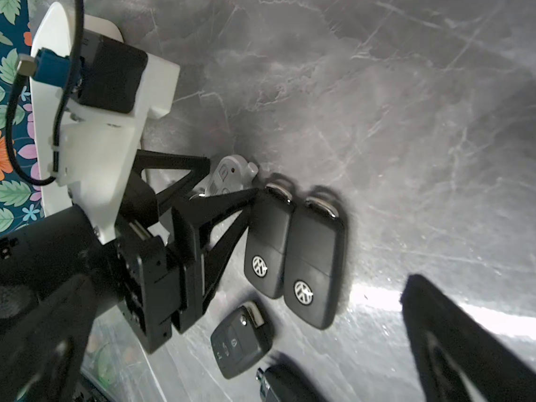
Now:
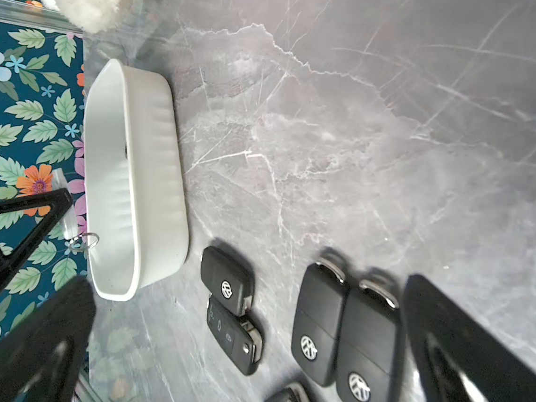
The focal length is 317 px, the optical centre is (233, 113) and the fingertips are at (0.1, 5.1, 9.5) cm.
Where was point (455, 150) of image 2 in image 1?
[391, 65]
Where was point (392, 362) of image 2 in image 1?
[332, 264]
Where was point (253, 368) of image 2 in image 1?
[210, 296]
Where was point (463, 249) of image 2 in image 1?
[396, 156]
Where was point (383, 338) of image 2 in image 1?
[324, 245]
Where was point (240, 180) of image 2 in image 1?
[195, 121]
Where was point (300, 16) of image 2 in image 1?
out of view
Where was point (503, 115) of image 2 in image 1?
[433, 25]
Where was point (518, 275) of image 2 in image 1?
[441, 172]
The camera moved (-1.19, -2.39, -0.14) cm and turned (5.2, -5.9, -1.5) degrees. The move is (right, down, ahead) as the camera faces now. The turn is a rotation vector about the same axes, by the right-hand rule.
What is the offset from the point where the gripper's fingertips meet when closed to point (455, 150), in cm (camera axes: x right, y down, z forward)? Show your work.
In image 1: (391, 65)
Lens distortion: small, but non-square pixels can throw off triangulation
Estimated depth ≈ 15.8 cm
Right of the camera = (x − centre x) × depth / focal length = (455 − 233) × 15.8 / 317 = 11.1 cm
Down from the camera = (y − centre y) × depth / focal length = (150 − 113) × 15.8 / 317 = 1.8 cm
From the fingertips = (right, down, depth) − fingertips = (11.1, 1.8, 15.8) − (0.1, 5.1, 9.5) = (11.0, -3.3, 6.3) cm
Between the fingers? no
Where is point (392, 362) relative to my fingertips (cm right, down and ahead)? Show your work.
In image 1: (332, 264)
Lens distortion: small, but non-square pixels can throw off triangulation
Estimated depth ≈ 16.5 cm
Right of the camera ≈ 8.2 cm
Down from the camera ≈ 12.1 cm
From the fingertips = (right, down, depth) − fingertips = (8.2, 12.1, 16.5) − (0.1, 5.1, 9.5) = (8.1, 7.0, 7.0) cm
Between the fingers? no
